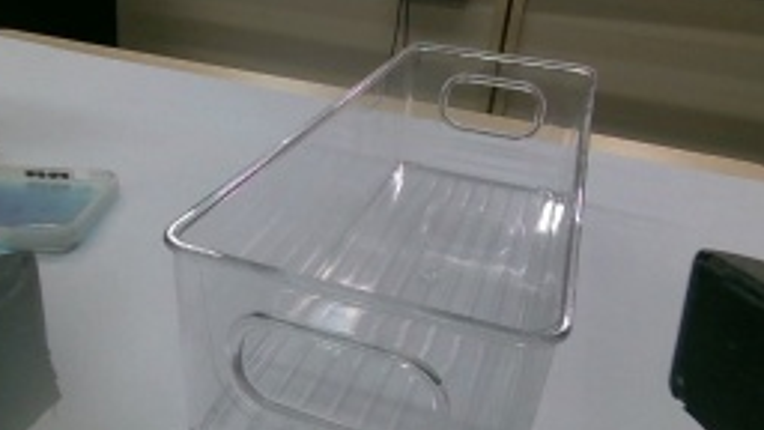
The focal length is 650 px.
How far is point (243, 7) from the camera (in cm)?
166.0
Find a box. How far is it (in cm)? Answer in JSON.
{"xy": [377, 255], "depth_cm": 30.1}
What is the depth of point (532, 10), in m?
1.422
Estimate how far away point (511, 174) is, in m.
0.371
